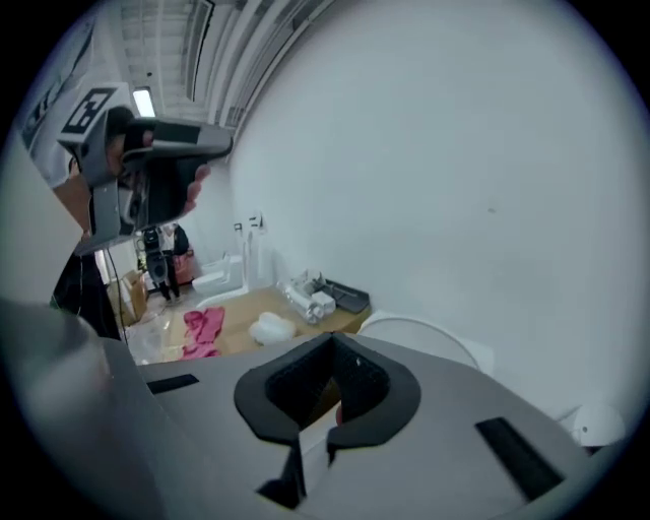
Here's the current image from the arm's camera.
| the raised lid seen at x=423, y=337 camera distance | 11.7 inches |
| dist the spot at x=440, y=236 to the raised lid seen at x=423, y=337 | 11.4 inches |
| the spot at x=435, y=242 camera range | 16.2 inches |
| distance camera to the spot at x=356, y=175 | 22.3 inches |
| lens-to-spot at x=389, y=298 distance | 22.5 inches |
